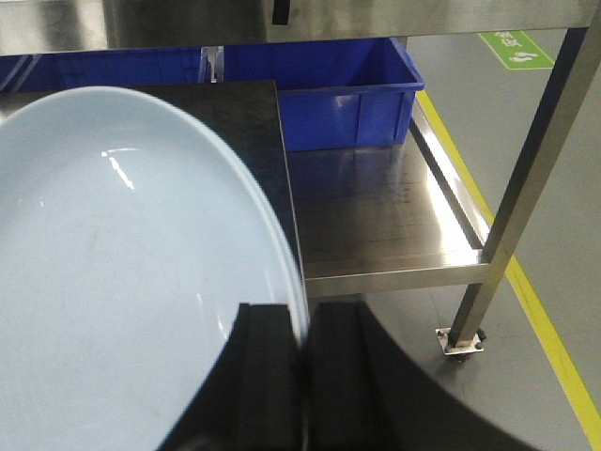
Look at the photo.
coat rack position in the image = not found
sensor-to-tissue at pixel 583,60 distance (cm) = no tissue in view
rack leg pixel = 525,187
the spot at 355,97 distance from lens (cm) = 108
